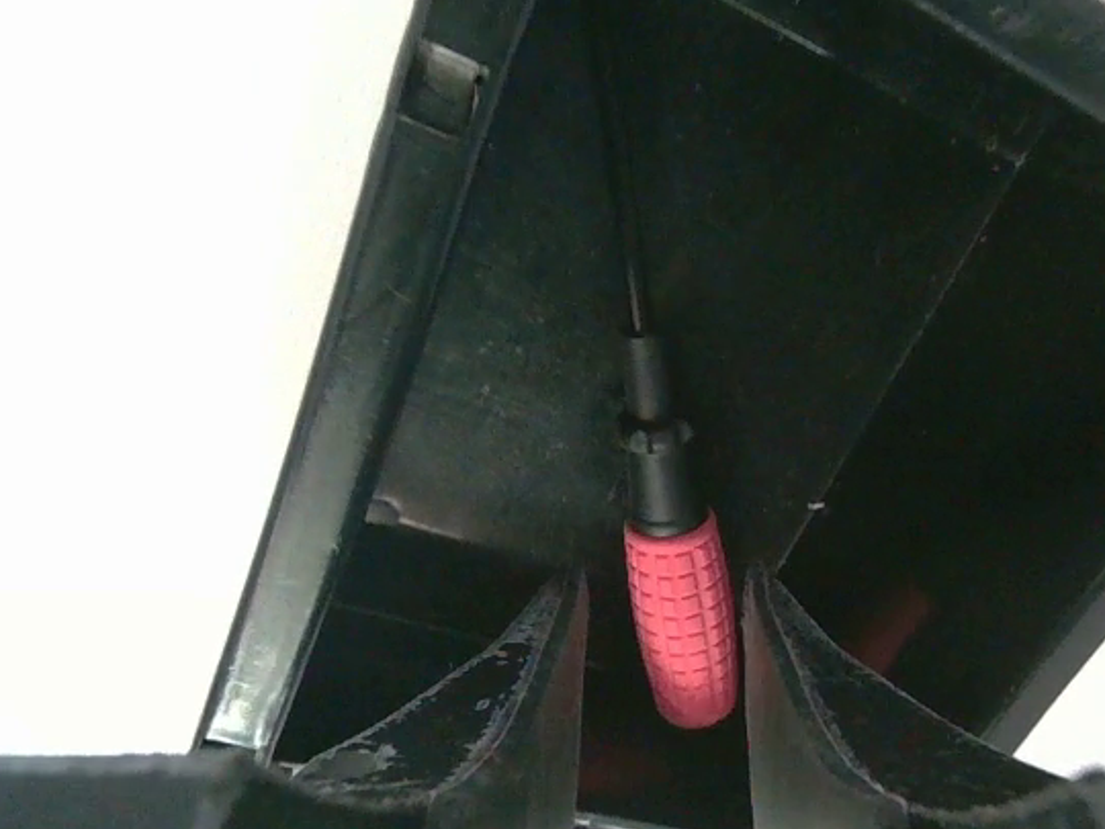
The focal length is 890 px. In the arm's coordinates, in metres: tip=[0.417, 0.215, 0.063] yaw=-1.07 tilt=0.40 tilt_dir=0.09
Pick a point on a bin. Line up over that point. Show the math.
Bin: pixel (314, 467)
Where the gripper would land: (638, 482)
Gap right in the image ≈ -0.048 m
Gap up in the image ≈ 0.038 m
Image right, in the arm's axes = (cos(yaw), sin(yaw)) = (cos(-1.07), sin(-1.07)) = (0.480, -0.877)
Image up, in the arm's axes = (-sin(yaw), cos(yaw)) = (0.877, 0.480)
Move = gap right × image right + gap up × image up = -0.048 × (0.480, -0.877) + 0.038 × (0.877, 0.480) = (0.010, 0.060) m
Target = tip + move = (0.417, 0.215) + (0.010, 0.060) = (0.427, 0.275) m
Distance to move = √(0.010² + 0.060²) = 0.061 m
Lined up before the move (within 0.02 m)? 0.061 ≥ 0.02, so no
